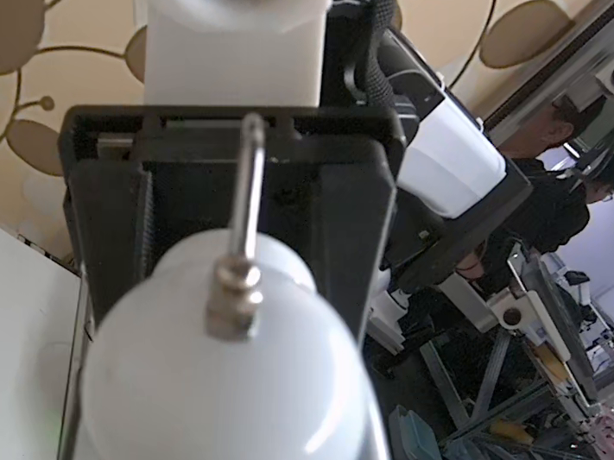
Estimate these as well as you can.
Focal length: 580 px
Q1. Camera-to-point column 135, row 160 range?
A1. 15.2 centimetres

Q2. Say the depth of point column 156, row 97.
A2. 16.1 centimetres

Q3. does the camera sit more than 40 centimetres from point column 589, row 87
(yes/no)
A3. Yes

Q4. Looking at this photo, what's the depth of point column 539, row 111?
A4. 77.1 centimetres

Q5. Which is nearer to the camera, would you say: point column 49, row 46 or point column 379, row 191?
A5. Point column 379, row 191

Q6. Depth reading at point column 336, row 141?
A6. 16.2 centimetres

